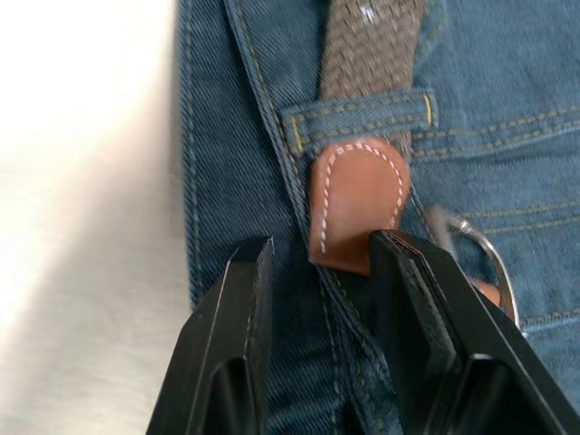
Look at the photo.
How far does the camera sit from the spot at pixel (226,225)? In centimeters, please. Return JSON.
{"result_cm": 9.5}
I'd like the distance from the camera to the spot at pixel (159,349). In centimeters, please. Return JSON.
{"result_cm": 9.6}
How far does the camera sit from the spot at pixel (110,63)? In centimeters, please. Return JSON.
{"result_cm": 10.0}
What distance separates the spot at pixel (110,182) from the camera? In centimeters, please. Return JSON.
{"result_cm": 9.7}
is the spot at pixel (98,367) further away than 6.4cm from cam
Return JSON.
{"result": true}
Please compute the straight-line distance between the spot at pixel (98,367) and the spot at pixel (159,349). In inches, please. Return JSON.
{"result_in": 0.6}
